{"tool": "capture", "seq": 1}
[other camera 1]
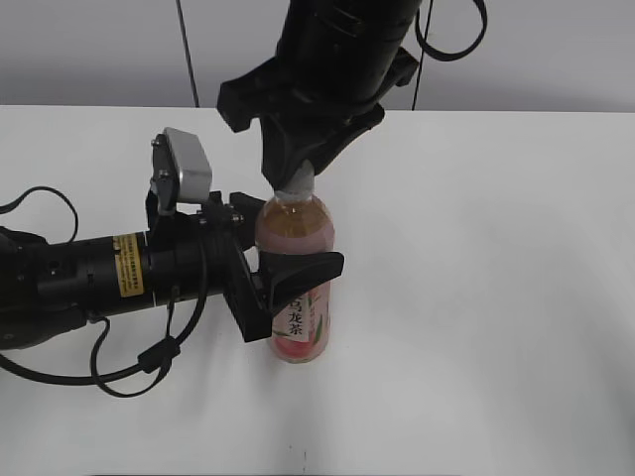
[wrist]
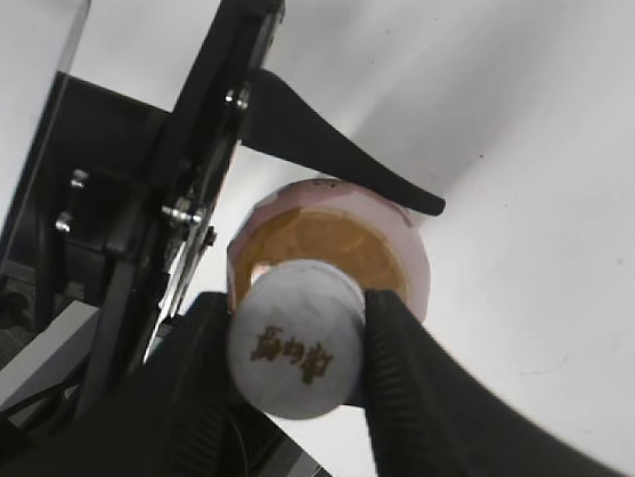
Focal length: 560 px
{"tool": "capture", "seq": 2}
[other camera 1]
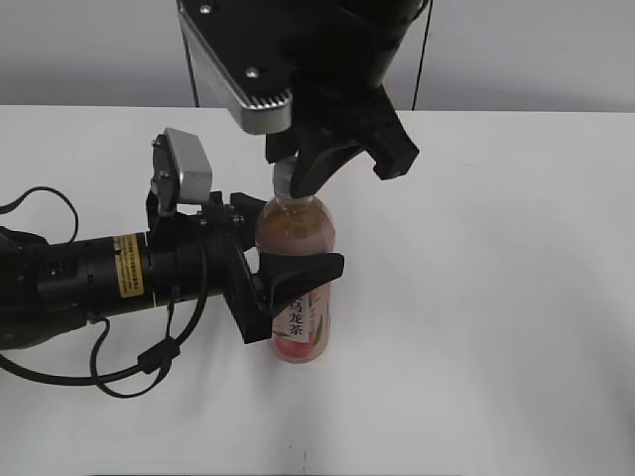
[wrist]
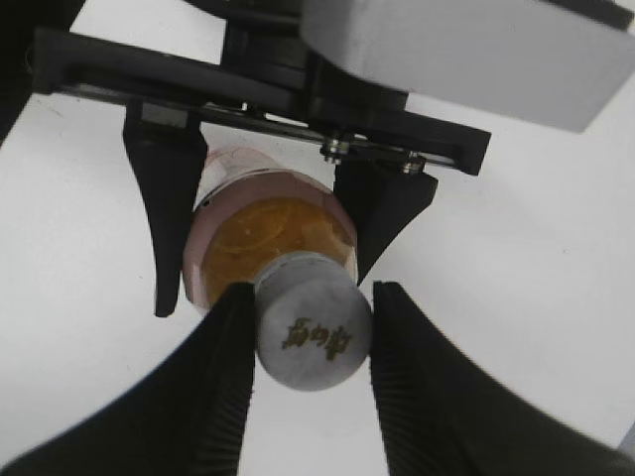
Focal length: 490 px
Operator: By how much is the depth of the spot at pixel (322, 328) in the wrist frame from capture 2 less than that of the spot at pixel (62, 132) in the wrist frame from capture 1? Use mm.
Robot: 41
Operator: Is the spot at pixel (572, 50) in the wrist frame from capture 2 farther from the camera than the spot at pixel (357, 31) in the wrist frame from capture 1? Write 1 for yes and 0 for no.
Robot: 0
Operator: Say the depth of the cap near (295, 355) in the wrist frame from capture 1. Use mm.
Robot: 110
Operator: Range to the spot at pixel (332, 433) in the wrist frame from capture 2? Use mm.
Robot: 372
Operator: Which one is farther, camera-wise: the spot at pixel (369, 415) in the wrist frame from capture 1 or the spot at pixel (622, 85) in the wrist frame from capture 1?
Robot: spot at pixel (622, 85) in the wrist frame from capture 1
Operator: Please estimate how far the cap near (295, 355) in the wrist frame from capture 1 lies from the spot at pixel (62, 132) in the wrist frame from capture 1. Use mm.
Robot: 95
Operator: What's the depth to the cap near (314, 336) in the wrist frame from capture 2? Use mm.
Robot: 112
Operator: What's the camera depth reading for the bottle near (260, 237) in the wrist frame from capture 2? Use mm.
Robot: 146
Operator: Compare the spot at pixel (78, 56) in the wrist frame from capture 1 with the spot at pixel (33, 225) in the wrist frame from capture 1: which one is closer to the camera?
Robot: spot at pixel (33, 225) in the wrist frame from capture 1
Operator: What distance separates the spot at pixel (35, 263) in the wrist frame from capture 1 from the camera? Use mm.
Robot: 161
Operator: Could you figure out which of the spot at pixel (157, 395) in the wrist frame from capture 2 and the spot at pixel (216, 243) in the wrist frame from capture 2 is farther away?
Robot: spot at pixel (216, 243) in the wrist frame from capture 2
